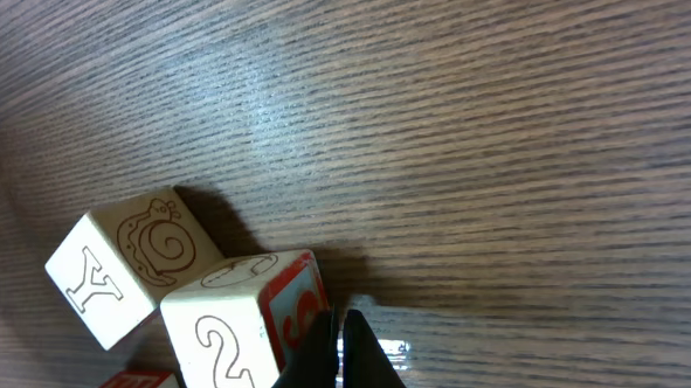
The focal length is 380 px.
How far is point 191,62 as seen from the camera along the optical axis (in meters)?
0.11

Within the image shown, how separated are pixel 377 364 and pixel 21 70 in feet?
0.51

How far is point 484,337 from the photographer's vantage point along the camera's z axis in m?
0.10

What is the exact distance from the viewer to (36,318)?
16.7 centimetres

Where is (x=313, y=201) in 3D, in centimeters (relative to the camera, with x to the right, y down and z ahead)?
(-0.9, 0.2, 10.4)

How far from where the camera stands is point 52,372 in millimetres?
174

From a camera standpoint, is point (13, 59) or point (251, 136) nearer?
point (251, 136)

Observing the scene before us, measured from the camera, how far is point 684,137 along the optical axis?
73 mm

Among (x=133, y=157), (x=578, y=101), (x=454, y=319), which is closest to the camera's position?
(x=578, y=101)

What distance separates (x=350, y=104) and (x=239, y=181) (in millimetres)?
41

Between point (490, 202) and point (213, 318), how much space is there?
0.07m

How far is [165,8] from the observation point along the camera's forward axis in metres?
0.10

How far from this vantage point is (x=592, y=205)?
81mm

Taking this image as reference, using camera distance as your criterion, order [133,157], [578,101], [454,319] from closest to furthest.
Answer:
[578,101], [454,319], [133,157]

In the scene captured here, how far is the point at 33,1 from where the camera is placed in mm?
121

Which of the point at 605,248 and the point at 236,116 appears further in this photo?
the point at 236,116

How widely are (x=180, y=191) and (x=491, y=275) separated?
3.70 inches

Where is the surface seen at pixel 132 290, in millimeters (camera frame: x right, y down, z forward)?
(-53, 24, 94)

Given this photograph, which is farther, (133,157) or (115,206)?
(133,157)

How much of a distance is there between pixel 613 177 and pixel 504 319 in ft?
0.14

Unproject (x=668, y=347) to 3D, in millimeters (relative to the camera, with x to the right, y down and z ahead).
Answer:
(70, 33, 83)

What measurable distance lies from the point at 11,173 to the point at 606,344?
20.6 centimetres

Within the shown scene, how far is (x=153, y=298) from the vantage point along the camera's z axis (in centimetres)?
9.3
